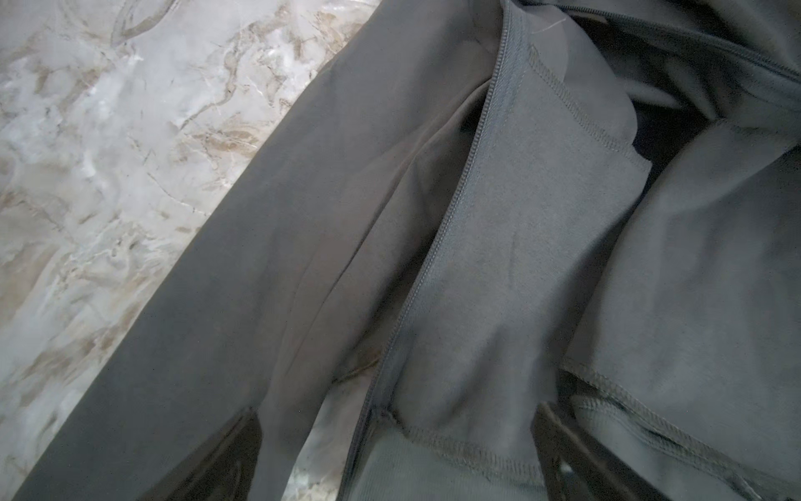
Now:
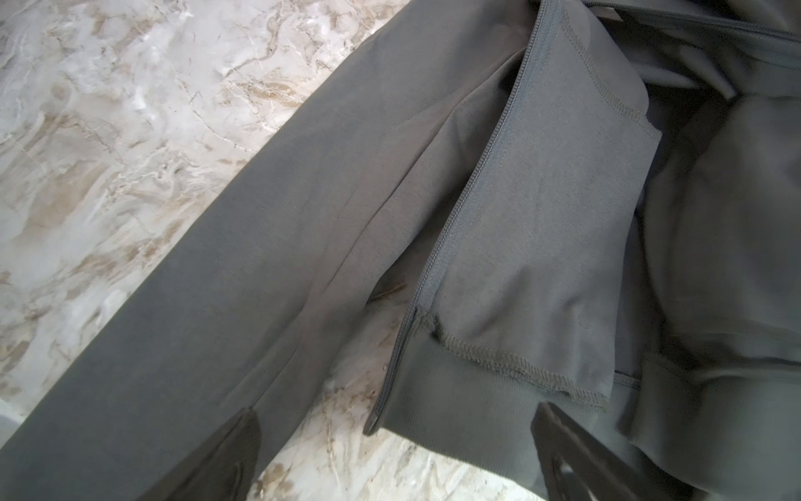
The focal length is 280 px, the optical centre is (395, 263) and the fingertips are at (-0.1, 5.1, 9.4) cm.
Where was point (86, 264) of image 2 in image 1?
[39, 364]
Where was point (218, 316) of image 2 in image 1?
[176, 410]
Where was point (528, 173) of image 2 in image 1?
[498, 231]
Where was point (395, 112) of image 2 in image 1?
[356, 154]
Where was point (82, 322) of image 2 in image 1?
[38, 430]
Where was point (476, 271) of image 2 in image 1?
[442, 348]
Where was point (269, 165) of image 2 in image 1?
[223, 231]
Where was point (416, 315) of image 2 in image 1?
[372, 415]
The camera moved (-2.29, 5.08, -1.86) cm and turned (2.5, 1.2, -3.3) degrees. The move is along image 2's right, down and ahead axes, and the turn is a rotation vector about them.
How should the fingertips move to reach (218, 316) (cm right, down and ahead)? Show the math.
Same point in image 1: (176, 410)
Lens distortion: small
Corrected for the turn = (176, 410) rotated by (-2.5, -1.2, 3.3) degrees = (152, 415)
Disparity in y = 415 - 316 = 99 px
Pixels from centre = 415 - 263 = 152 px
Depth = (focal length * move down - pixels from centre * move ahead) / disparity = (280 * 5.08 - 152 * (-1.86)) / 99 = (1422.4 - (-282.72)) / 99 = 1705.12 / 99 = 17.2 cm
Right of the camera: about -10.9 cm
Down from the camera: about 3.0 cm
From the fingertips = (right, down, depth) - fingertips = (-10.9, 3.0, 17.2) - (-0.1, 5.1, 9.4) = (-10.8, -2.1, 7.8) cm
Is that point where the fingertips would close? no
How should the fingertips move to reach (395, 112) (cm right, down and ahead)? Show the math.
Same point in image 1: (356, 154)
Lens distortion: small
Corrected for the turn = (356, 154) rotated by (-2.5, -1.2, 3.3) degrees = (357, 165)
Disparity in y = 165 - 112 = 53 px
Pixels from centre = 165 - 263 = -98 px
Depth = (focal length * move down - pixels from centre * move ahead) / disparity = (280 * 5.08 - (-98) * (-1.86)) / 53 = (1422.4 - 182.28) / 53 = 1240.12 / 53 = 23.4 cm
Right of the camera: about 0.0 cm
Down from the camera: about -11.9 cm
From the fingertips = (right, down, depth) - fingertips = (0.0, -11.9, 23.4) - (-0.1, 5.1, 9.4) = (0.1, -17.0, 14.0) cm
Is that point where the fingertips would close? no
